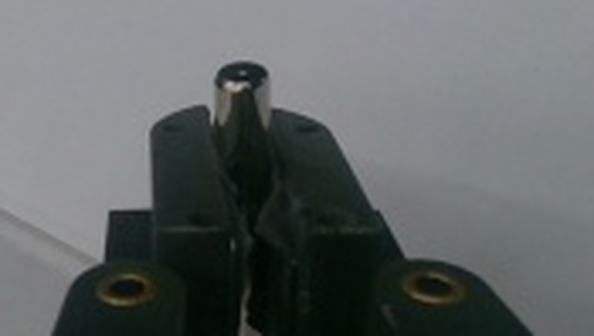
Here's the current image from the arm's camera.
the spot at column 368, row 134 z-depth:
0.153 m
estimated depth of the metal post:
0.093 m
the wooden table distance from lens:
not in the image
